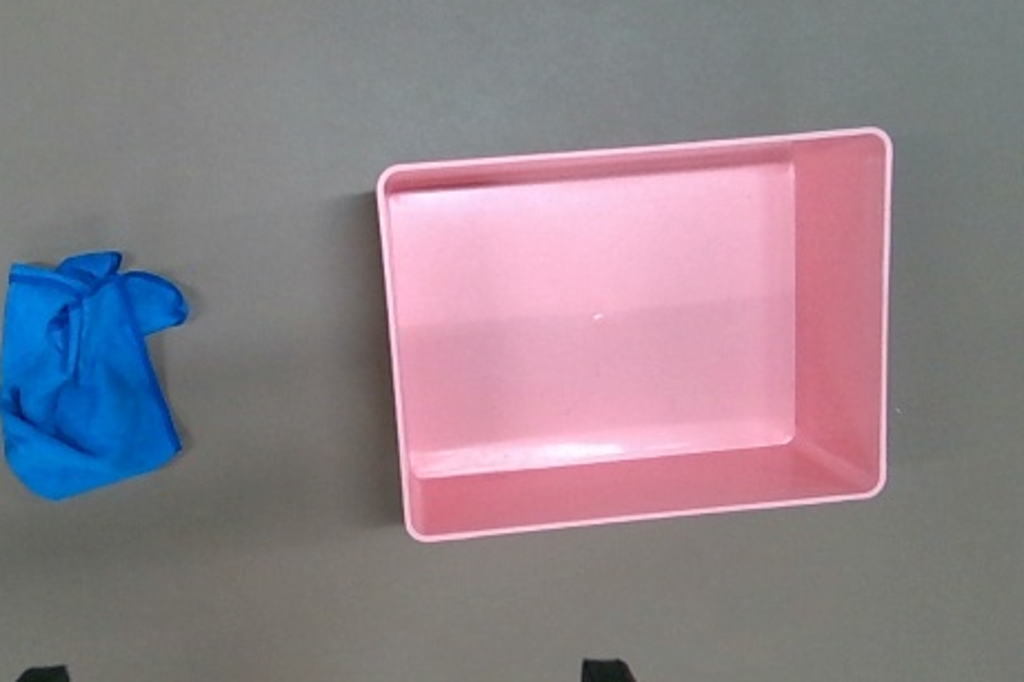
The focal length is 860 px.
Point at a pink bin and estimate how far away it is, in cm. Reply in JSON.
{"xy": [638, 329], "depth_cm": 63.3}
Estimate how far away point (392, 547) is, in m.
0.662
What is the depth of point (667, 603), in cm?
67.7
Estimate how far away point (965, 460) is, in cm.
66.3
